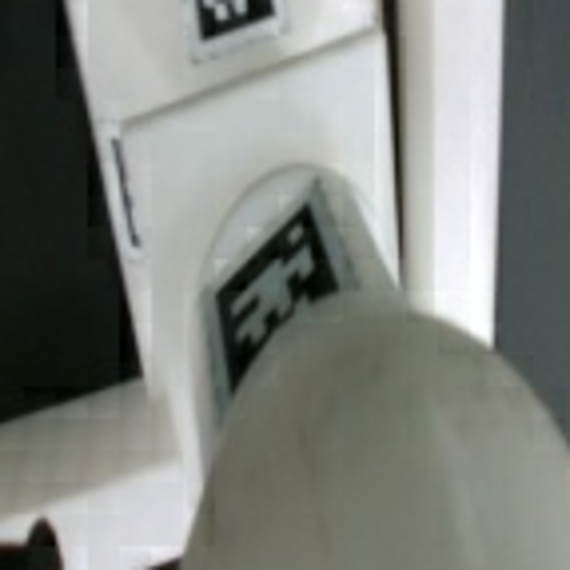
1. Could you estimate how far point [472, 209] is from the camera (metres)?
Estimated at 0.184 metres.
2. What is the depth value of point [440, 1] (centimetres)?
16.5 centimetres from the camera.
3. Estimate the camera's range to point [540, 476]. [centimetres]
7.8 centimetres.
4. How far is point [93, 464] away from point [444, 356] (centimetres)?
Best guess: 13.8 centimetres.
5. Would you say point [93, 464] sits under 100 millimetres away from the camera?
No
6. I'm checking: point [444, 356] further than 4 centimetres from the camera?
Yes
